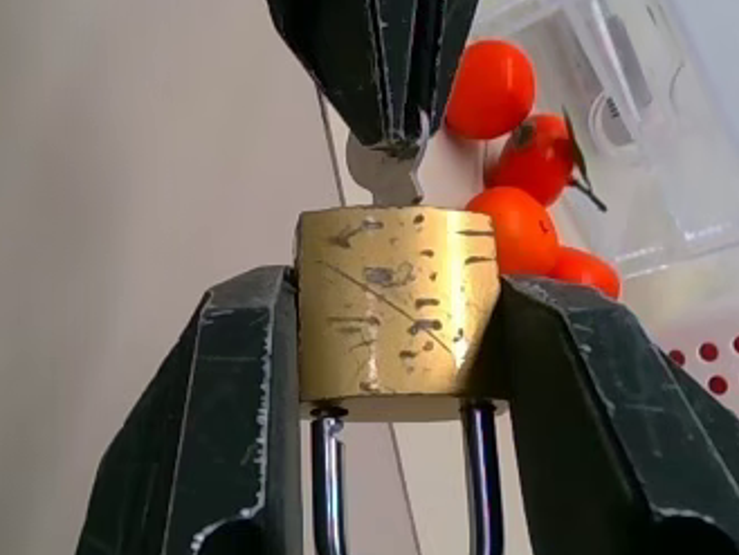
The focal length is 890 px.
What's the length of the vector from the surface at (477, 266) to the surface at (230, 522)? Approximately 5.0 centimetres.
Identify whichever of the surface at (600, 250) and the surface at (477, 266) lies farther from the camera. The surface at (600, 250).
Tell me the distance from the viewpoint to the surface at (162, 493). Approximately 6.5 centimetres.
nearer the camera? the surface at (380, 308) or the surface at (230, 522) The surface at (230, 522).
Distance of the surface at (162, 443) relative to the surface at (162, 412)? Approximately 0.4 centimetres.
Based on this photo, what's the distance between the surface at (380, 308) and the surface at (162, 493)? Approximately 4.0 centimetres.
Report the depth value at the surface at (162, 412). Approximately 7.2 centimetres.
